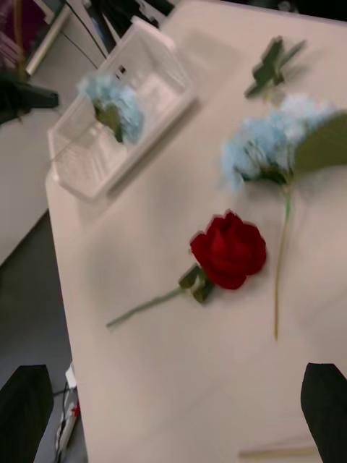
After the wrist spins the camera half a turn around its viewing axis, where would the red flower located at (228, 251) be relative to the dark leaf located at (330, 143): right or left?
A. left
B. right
B.

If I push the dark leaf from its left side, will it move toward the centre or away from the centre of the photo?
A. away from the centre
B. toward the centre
A.

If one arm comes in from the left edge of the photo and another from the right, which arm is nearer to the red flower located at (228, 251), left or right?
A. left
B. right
B.

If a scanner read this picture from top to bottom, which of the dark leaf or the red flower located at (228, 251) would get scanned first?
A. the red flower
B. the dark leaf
B.

